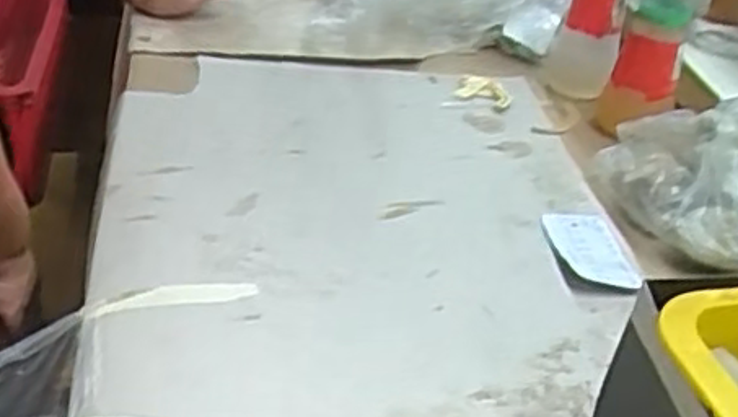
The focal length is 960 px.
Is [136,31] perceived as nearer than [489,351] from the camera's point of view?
No

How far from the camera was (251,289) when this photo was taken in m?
0.611

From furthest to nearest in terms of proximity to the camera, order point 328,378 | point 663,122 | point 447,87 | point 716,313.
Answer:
point 447,87
point 663,122
point 328,378
point 716,313

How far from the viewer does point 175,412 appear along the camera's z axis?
0.509 meters

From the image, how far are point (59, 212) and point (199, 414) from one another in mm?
1242

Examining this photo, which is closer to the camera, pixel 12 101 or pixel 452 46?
pixel 452 46

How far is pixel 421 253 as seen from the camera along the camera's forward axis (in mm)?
663

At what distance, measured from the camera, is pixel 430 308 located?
24.25 inches

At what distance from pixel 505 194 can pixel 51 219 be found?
112.6cm

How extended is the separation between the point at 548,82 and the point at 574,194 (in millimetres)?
199

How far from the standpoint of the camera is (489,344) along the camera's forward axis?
59.9 cm

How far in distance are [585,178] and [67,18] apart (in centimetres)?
106.1

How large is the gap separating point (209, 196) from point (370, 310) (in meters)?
0.168

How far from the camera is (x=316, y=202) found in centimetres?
70.4

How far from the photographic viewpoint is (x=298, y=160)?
0.749 meters

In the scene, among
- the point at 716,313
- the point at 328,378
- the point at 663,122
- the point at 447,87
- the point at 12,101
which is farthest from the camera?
the point at 12,101

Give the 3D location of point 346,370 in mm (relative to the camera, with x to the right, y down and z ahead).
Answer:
(-13, 94, 553)

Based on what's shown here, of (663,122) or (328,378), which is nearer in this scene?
(328,378)

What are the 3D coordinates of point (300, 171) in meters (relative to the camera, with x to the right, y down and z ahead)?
(-0.052, -0.028, 0.736)

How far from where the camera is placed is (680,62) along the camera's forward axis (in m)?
0.809

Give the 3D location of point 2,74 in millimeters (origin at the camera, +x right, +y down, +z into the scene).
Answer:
(-422, -155, 1106)

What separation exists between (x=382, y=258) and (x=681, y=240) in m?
0.214

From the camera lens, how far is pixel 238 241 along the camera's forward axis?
2.158ft
